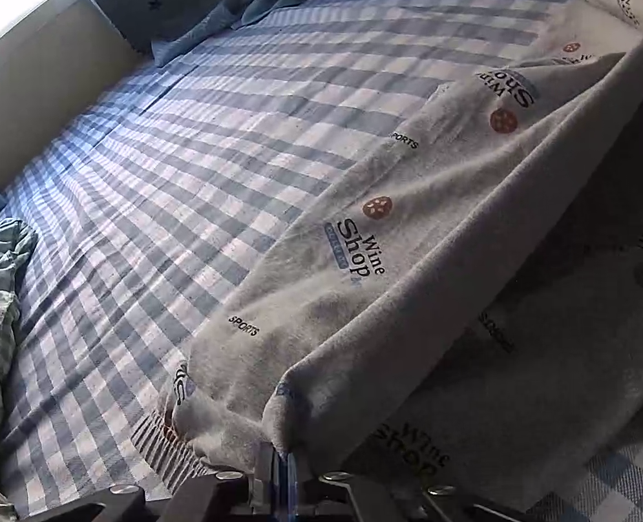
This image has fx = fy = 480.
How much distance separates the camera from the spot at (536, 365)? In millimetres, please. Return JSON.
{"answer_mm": 194}

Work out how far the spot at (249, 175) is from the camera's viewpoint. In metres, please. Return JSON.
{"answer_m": 0.424}

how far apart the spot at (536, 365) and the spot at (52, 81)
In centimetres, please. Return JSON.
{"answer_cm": 110.0}

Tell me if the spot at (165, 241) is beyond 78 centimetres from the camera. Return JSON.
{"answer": false}

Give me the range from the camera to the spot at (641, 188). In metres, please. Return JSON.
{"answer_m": 0.225}

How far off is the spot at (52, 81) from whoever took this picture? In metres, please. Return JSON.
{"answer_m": 0.918}

